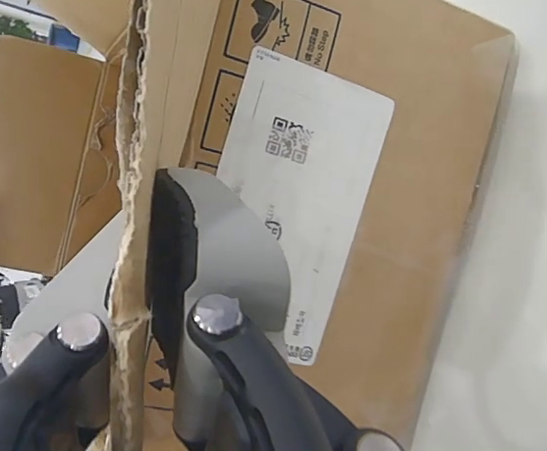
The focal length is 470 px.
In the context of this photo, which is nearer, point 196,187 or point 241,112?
point 196,187

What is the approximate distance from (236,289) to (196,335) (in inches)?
0.65

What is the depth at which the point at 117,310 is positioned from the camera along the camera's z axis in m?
0.096

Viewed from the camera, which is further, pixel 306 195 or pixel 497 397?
pixel 497 397

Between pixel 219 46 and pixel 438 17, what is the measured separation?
10.1 cm

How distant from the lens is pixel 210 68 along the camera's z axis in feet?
0.573

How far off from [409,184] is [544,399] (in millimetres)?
106

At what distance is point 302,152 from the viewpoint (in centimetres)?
19.9

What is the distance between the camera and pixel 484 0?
0.284 m

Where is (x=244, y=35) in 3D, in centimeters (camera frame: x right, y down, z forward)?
(-1.2, -7.2, 17.9)

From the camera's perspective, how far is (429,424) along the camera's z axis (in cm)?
26.3

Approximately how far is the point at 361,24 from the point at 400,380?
0.541 ft

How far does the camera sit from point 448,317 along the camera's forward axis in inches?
10.07

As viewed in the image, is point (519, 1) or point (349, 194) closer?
point (349, 194)

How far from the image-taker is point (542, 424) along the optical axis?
22.4cm

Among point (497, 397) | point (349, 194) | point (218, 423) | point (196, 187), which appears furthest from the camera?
point (497, 397)

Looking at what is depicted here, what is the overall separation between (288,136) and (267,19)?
0.046 m

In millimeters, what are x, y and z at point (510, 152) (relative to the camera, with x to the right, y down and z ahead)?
(109, -34, 249)

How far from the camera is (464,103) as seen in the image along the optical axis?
23.0cm

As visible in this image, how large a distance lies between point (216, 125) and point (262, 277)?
0.310 feet

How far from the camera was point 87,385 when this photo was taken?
0.081 meters

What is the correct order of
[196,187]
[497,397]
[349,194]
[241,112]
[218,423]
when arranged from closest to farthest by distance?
[218,423]
[196,187]
[241,112]
[349,194]
[497,397]

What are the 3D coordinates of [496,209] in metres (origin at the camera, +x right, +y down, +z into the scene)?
(0.103, -0.008, 0.252)
